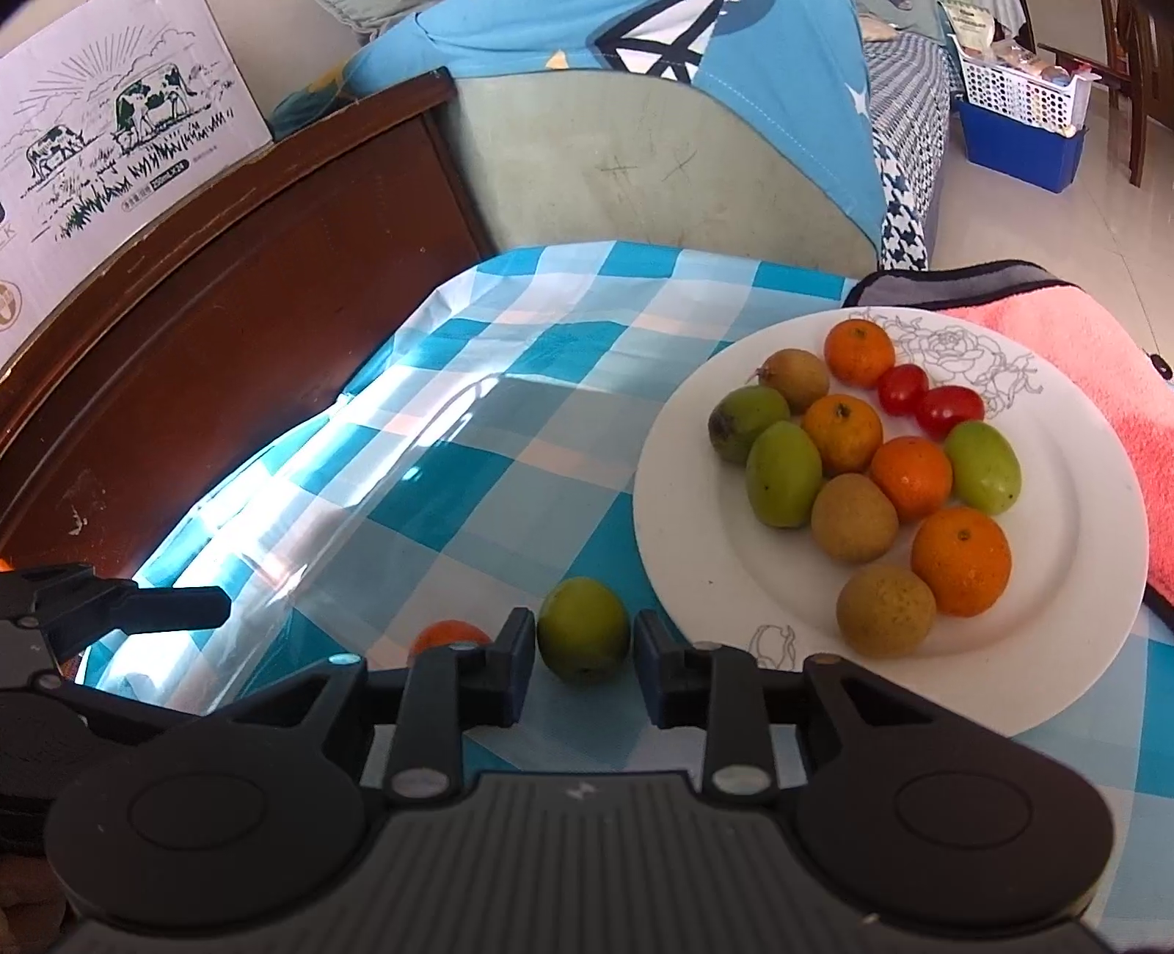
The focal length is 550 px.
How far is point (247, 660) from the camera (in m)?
0.219
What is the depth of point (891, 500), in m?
0.155
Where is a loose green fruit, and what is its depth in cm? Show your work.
Location: (584, 639)
Edges: (584, 577), (584, 682)
Size in the image = 682 - 577 = 105 px
True size: about 2.8 cm
Distance = focal length * true size / size in the image = 550 * 2.8 / 105 = 14.7 cm
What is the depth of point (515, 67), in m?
0.291
